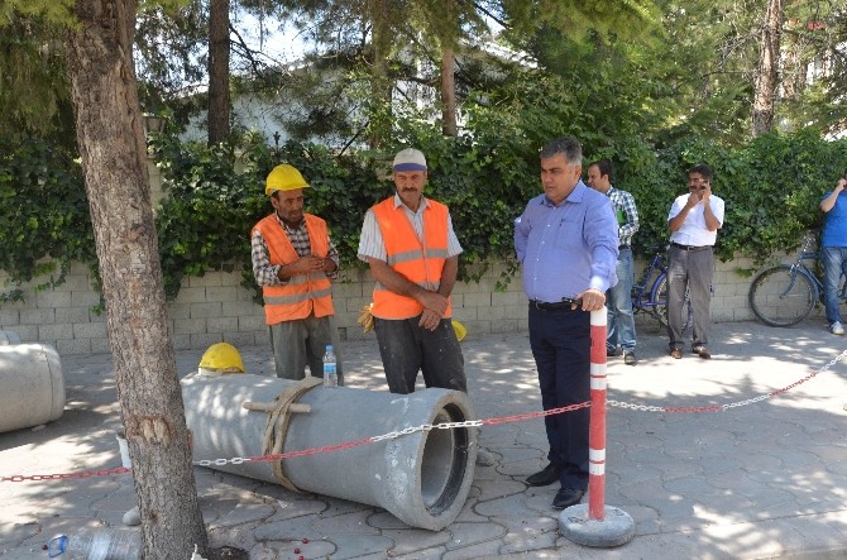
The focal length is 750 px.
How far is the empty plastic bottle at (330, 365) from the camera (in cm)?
503.5
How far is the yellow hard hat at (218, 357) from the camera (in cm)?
516.8
